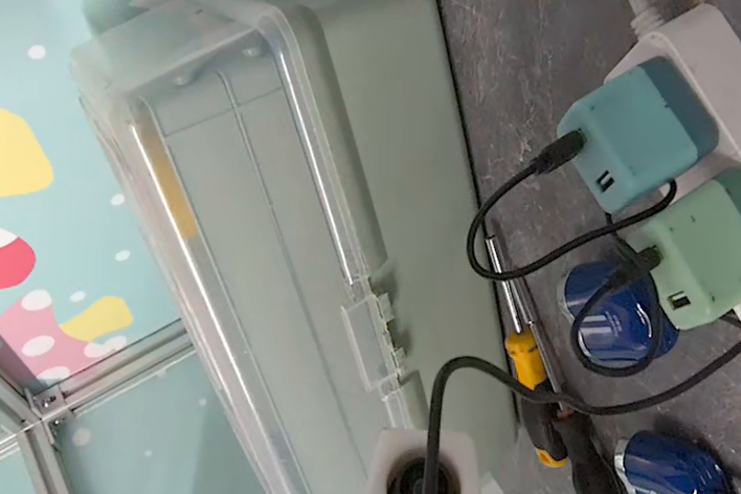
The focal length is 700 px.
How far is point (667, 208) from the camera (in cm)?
26.0
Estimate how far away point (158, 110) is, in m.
0.393
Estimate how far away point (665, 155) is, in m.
0.260
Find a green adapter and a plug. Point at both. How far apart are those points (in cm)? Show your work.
Green adapter: pixel (719, 238), depth ≈ 25.4 cm
Plug: pixel (649, 129), depth ≈ 26.1 cm
Gap across the image ≈ 4.4 cm
Depth gap = 26.1 − 25.4 = 0.7 cm
Total distance = √(gap across the image² + depth gap²) = √(4.4² + 0.7²) = 4.5 cm
